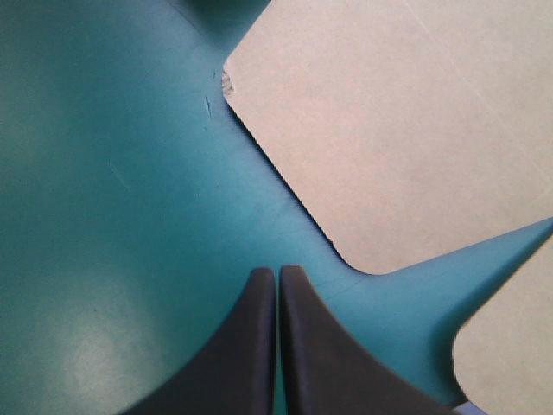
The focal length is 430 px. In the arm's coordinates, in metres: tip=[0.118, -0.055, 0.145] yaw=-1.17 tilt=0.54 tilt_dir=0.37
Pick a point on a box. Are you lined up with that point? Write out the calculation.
Box: at (388, 129)
Where the gripper would land: (274, 285)
Error right in the image: about 0.058 m
Error up in the image: about 0.072 m
Image right, in the arm's axes = (cos(yaw), sin(yaw)) = (cos(-1.17), sin(-1.17)) = (0.390, -0.921)
Image up, in the arm's axes = (-sin(yaw), cos(yaw)) = (0.921, 0.390)
Move = error right * image right + error up * image up = 0.058 * (0.390, -0.921) + 0.072 * (0.921, 0.390) = (0.089, -0.025) m
New position = tip + move = (0.118, -0.055) + (0.089, -0.025) = (0.207, -0.080) m
Distance to move = sqrt(0.089^2 + (-0.025)^2) = 0.092 m
Lined up (within 0.02 m)? 0.092 >= 0.02, so no
